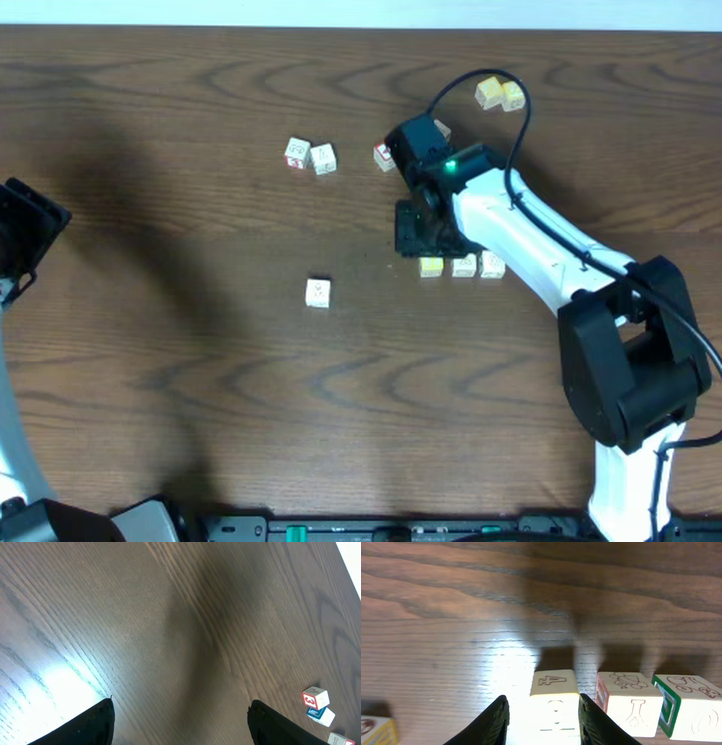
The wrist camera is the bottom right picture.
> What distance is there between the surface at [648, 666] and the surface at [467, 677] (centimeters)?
13.3 centimeters
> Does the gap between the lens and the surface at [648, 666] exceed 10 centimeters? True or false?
true
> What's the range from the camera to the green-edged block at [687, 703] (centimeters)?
10.1 centimeters
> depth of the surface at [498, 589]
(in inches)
4.7 inches
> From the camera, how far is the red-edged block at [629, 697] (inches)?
4.0 inches
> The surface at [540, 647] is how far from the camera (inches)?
5.1 inches
